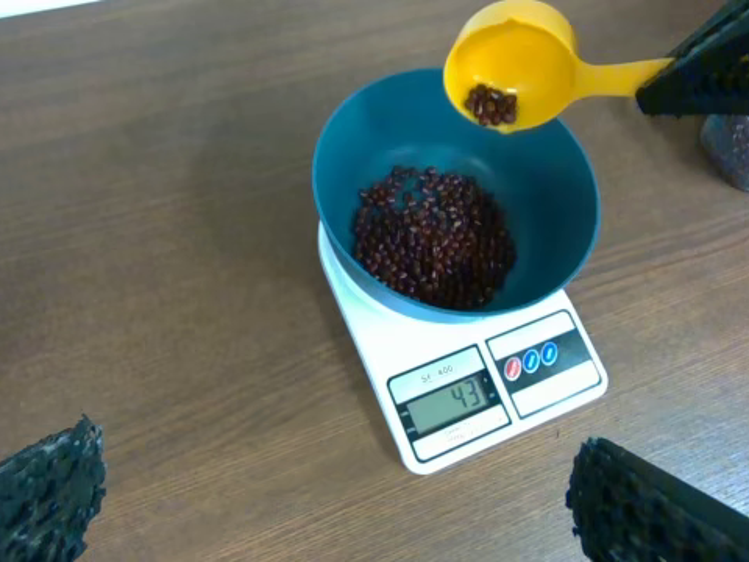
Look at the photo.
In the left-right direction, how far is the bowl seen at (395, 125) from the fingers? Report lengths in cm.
3.4 centimeters to the right
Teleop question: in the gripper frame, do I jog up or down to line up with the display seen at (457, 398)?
down
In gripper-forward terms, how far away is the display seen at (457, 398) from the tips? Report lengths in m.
0.190 meters
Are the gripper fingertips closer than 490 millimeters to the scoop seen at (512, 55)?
yes
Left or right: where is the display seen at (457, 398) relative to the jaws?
right
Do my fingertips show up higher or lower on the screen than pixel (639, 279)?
lower
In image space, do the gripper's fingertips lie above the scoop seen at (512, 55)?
no
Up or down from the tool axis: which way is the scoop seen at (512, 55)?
up
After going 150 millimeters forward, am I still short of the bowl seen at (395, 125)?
yes
